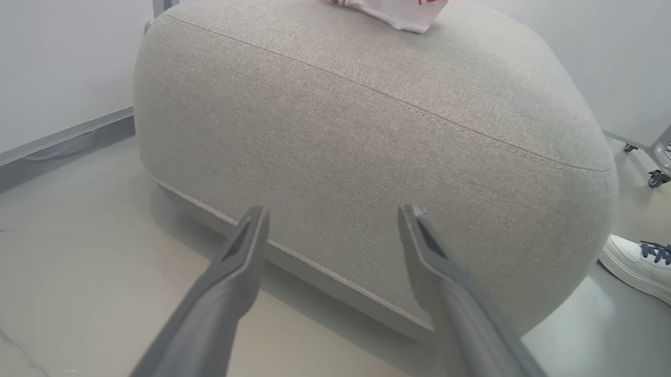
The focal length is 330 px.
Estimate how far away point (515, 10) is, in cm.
112.7
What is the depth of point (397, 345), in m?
0.45
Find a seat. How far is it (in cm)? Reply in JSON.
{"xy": [379, 124], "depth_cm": 28.5}
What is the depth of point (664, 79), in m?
1.05
